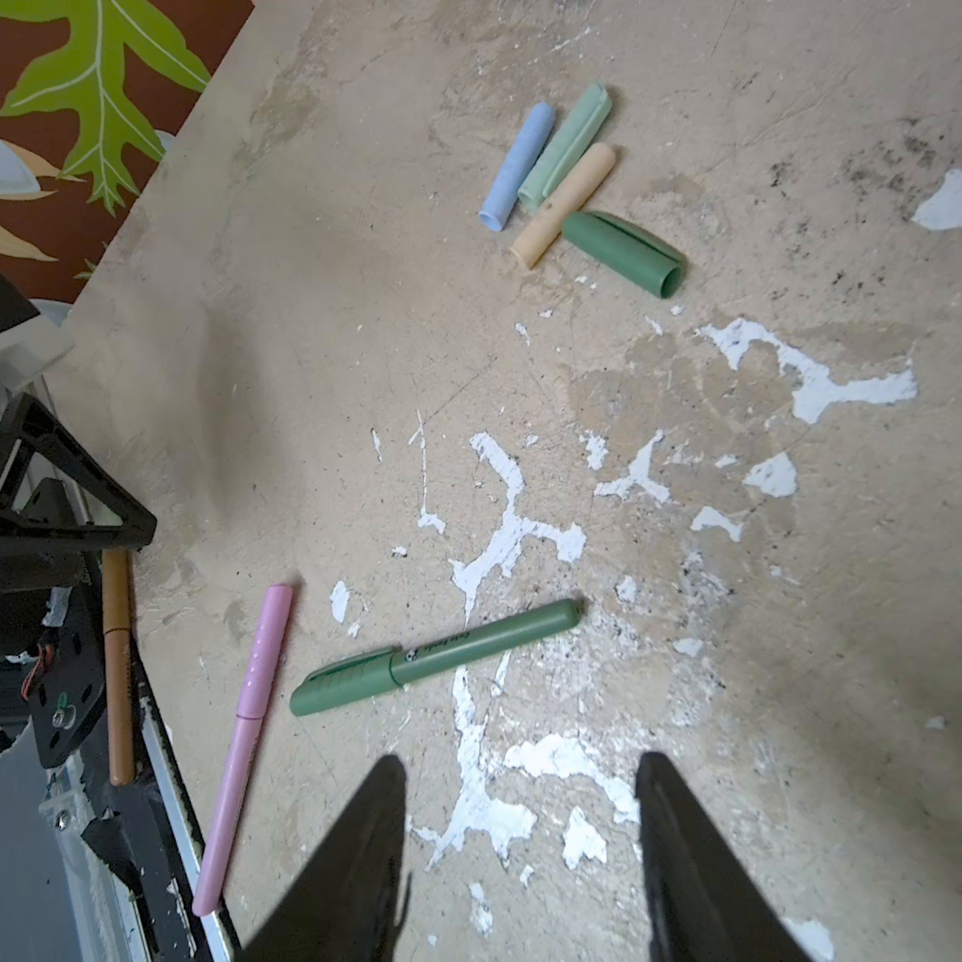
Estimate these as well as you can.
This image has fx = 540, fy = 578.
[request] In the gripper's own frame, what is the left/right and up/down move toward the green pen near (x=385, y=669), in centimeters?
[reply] It's 5.0 cm to the left and 7.5 cm down.
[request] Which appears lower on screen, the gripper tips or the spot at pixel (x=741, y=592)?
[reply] The gripper tips are lower in the image.
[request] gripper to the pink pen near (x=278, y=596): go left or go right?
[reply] Should be left.
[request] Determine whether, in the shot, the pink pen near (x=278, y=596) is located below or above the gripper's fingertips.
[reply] In the shot, the pink pen near (x=278, y=596) is above the gripper's fingertips.
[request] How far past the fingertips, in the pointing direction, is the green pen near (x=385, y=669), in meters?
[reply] Approximately 0.101 m.
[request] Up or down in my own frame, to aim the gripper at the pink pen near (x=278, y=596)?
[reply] In the tool frame, pointing straight at the pink pen near (x=278, y=596) requires the gripper to move down.
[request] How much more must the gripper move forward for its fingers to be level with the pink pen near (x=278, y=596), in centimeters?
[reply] Estimated 14.8 cm.
